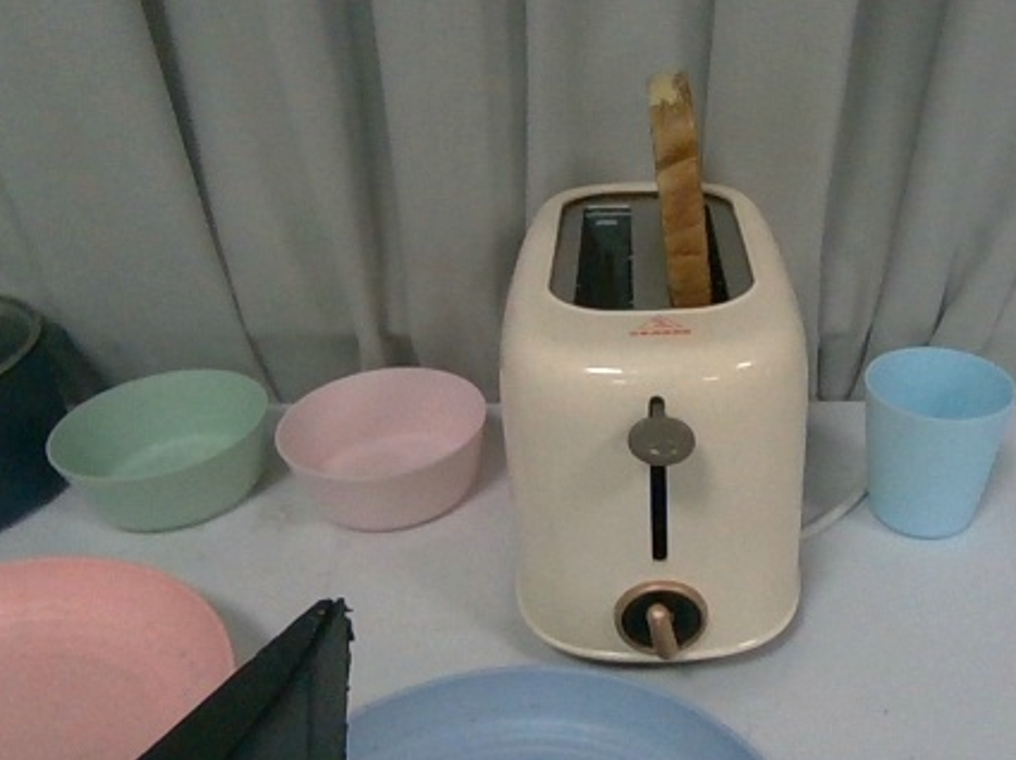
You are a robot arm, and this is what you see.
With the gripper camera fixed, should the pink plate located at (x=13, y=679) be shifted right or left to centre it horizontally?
Right.
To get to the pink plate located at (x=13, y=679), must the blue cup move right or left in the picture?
Left.
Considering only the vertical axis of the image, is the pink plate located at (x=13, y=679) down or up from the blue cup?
Down.
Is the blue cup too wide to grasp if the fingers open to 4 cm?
Yes.
